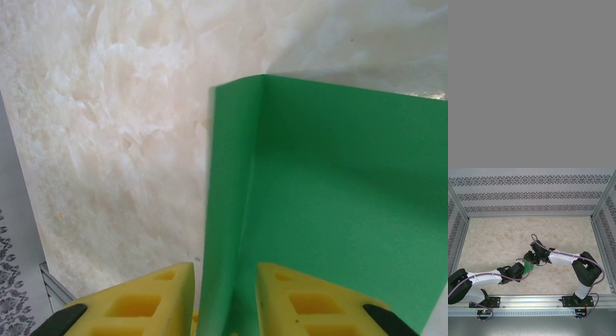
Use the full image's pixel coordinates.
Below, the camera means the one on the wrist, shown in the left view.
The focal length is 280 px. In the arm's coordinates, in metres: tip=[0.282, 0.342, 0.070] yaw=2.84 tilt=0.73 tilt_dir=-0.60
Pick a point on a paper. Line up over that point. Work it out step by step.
Paper: at (329, 202)
Where the gripper would land: (299, 221)
Offset right in the picture ≈ 0.014 m
Offset up in the picture ≈ 0.013 m
Picture right, in the arm's axes = (cos(yaw), sin(yaw)) = (cos(2.84), sin(2.84)) = (-0.955, 0.297)
Picture up, in the arm's axes = (-sin(yaw), cos(yaw)) = (-0.297, -0.955)
Move = offset right × picture right + offset up × picture up = 0.014 × (-0.955, 0.297) + 0.013 × (-0.297, -0.955) = (-0.017, -0.008) m
Goal = tip + move = (0.282, 0.342) + (-0.017, -0.008) = (0.265, 0.334) m
Distance to move = √((-0.017)² + (-0.008)²) = 0.019 m
Lined up before the move (within 0.02 m)? 0.019 < 0.02, so yes
